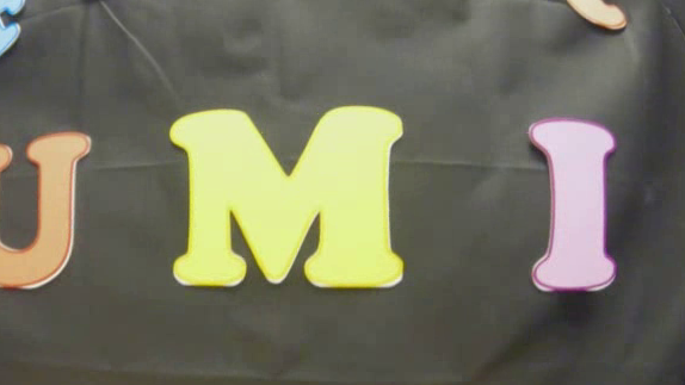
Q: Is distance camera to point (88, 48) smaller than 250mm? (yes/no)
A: No.
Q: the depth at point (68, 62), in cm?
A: Around 51.4cm.
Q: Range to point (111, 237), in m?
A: Around 0.507m.
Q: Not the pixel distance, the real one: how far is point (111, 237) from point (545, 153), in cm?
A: Around 68.8cm.
